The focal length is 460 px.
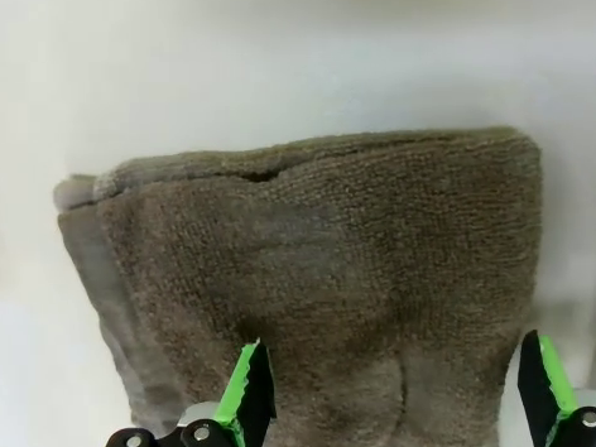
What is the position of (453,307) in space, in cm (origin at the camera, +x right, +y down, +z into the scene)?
(4.8, 2.6, 13.6)

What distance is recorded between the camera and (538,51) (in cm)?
11.1

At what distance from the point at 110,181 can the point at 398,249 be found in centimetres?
9.8

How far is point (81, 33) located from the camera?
13.8 centimetres

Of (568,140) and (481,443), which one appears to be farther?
(481,443)

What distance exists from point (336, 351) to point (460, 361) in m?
0.041

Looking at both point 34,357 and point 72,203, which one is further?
point 34,357

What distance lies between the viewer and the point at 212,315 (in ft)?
0.495

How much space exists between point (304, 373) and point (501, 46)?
0.386 feet

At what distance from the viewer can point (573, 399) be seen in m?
0.088

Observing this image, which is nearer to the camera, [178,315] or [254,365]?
[254,365]

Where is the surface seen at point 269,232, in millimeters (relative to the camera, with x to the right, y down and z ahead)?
(-9, 3, 140)

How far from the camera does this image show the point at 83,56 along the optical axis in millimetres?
141

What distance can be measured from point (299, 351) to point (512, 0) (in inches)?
4.89

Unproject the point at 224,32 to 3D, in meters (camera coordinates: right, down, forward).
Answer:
(-0.022, -0.057, 0.129)

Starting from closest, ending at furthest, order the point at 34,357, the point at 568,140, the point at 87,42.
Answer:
the point at 568,140 → the point at 87,42 → the point at 34,357

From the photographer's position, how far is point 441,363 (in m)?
0.142

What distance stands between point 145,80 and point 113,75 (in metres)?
0.013

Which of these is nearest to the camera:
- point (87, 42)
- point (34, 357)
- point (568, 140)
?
point (568, 140)

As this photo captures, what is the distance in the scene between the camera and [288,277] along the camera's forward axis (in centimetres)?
14.3

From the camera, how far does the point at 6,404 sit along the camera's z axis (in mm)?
227

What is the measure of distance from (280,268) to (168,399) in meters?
0.082

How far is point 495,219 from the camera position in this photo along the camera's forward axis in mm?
125
